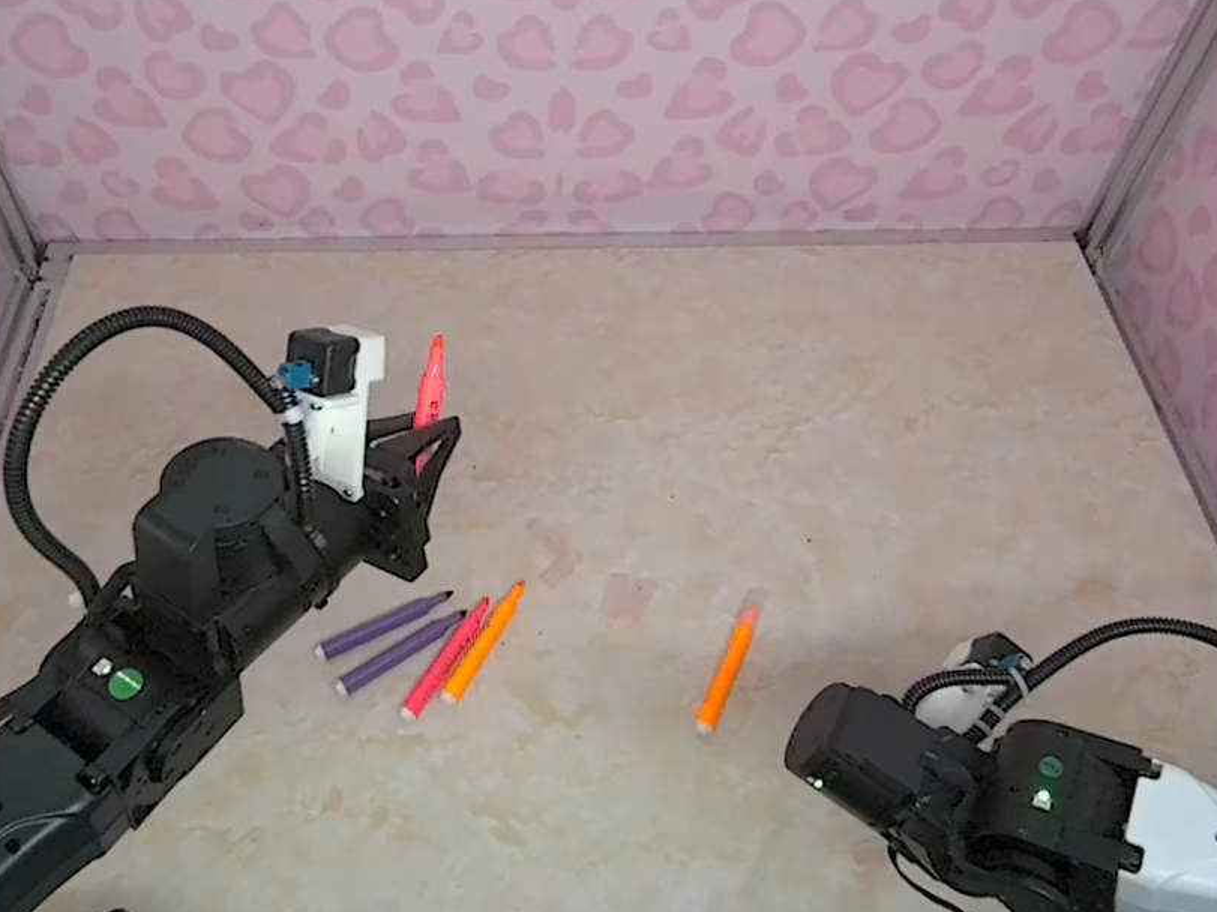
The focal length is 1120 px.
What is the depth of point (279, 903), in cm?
81.7
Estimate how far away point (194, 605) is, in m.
0.520
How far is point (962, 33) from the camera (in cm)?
107.4
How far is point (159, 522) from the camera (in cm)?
51.0
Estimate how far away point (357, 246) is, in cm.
125.1
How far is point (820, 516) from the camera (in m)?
1.019
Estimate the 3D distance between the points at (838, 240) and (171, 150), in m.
0.731
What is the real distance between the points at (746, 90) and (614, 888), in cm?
73.6
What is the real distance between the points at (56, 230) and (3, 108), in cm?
16.6
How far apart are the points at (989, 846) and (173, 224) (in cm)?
99.4
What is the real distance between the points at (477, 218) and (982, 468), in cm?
57.5
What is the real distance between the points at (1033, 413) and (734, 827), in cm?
51.2
